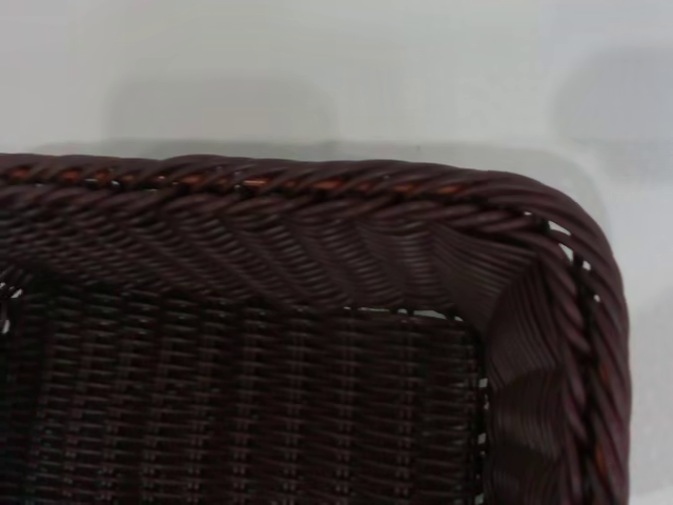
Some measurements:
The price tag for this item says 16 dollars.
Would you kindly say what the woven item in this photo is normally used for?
Holding or storing things
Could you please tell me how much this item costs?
16 dollars
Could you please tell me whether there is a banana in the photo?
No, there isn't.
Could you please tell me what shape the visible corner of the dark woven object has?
Rounded
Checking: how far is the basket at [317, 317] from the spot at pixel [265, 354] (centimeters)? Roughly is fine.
3 cm
